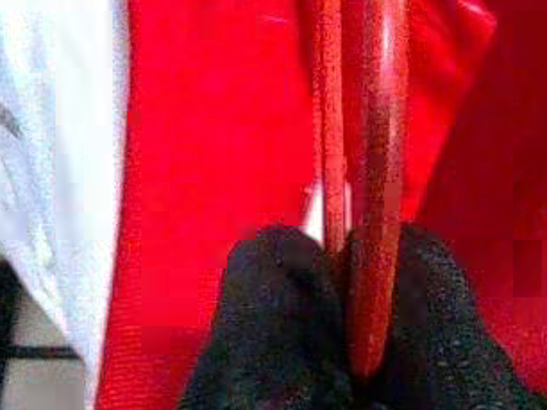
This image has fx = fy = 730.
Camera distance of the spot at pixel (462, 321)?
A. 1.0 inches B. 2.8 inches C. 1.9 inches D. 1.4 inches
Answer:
B
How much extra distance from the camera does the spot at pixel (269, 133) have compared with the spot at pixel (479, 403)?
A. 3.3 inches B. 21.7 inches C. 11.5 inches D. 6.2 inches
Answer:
A
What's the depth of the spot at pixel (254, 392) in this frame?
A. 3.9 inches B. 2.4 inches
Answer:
B
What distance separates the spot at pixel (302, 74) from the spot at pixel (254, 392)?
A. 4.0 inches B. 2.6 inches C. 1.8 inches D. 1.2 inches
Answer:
A
